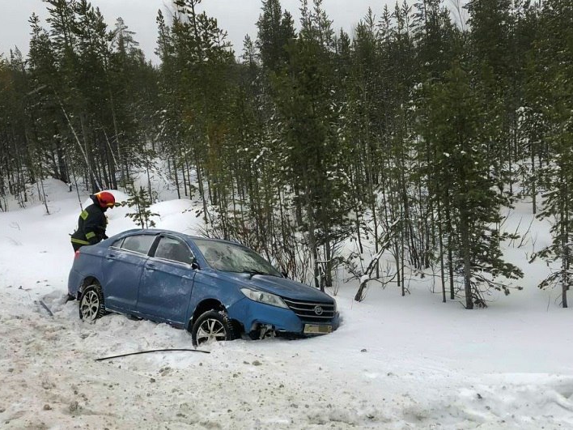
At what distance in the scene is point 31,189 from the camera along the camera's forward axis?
36.7 metres

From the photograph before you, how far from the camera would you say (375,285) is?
13.7 m

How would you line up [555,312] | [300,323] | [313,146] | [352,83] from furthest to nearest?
[352,83]
[313,146]
[555,312]
[300,323]

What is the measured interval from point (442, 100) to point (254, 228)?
6.75 meters

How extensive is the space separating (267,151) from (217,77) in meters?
6.39

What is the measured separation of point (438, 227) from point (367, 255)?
610cm

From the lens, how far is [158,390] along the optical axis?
4306 mm

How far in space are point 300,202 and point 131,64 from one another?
36.3 meters

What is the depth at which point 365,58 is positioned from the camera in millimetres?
29374

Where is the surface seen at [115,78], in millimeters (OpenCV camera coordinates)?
(-11400, -9125, 29949)

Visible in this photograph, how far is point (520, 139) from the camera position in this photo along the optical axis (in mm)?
26458

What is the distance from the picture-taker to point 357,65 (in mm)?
24481

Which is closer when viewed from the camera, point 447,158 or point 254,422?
point 254,422

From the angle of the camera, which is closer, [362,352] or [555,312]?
[362,352]

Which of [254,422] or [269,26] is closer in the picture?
[254,422]

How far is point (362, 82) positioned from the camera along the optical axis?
22918 millimetres

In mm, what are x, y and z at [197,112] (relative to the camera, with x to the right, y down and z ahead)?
(-4140, -4734, 20754)

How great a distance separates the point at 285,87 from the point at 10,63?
4027cm

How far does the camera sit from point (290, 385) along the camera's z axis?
458 centimetres

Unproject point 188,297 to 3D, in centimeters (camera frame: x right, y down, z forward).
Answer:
(-138, 117, 636)

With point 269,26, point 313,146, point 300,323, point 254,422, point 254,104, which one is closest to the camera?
point 254,422

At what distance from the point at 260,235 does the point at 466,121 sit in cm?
686

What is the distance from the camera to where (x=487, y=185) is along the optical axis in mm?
10807
